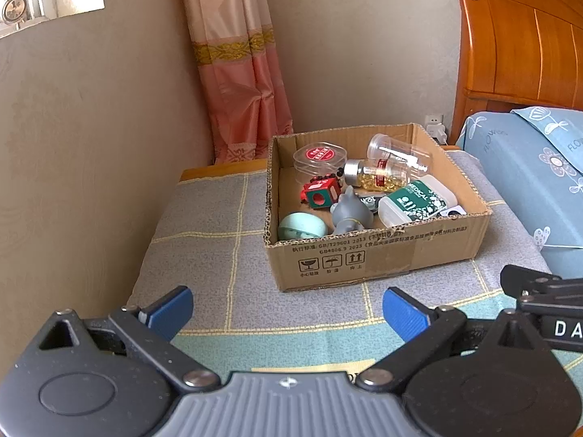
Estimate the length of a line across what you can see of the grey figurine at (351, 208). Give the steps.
Actual size ≈ 4.1 cm
Opposite edges: (330, 212), (366, 206)
Apparent size = √((366 − 330)² + (212 − 206)²) = 36 px
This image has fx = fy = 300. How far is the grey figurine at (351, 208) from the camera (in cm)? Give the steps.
Depth = focal length × actual size / apparent size = 300 × 4.1 / 36 = 34.2 cm
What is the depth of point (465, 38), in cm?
77.4
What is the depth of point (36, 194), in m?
0.252
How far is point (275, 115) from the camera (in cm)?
90.1
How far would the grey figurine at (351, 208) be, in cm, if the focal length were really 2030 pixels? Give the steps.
Depth = focal length × actual size / apparent size = 2030 × 4.1 / 36 = 231.2 cm
